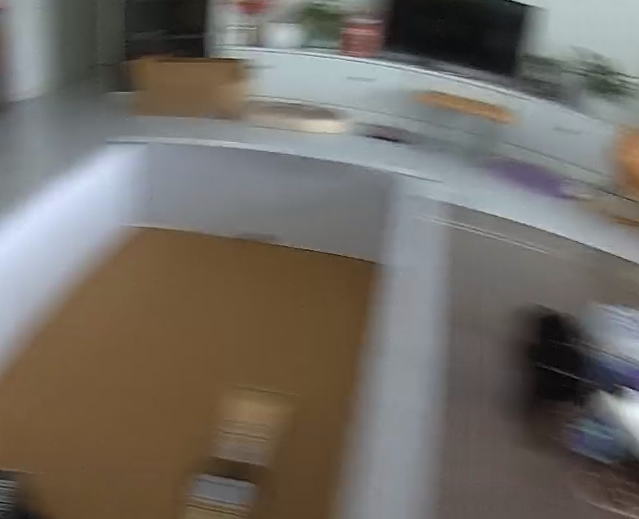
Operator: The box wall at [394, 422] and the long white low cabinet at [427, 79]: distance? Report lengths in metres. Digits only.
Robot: 2.82
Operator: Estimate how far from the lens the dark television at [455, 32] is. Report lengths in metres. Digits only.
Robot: 2.71
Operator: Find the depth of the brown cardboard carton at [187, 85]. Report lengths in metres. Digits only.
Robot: 2.77
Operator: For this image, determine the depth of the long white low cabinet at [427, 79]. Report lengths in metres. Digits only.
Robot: 2.73
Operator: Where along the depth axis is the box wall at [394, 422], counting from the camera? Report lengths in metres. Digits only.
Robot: 0.22
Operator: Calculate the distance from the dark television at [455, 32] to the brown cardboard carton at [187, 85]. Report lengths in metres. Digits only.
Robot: 1.56
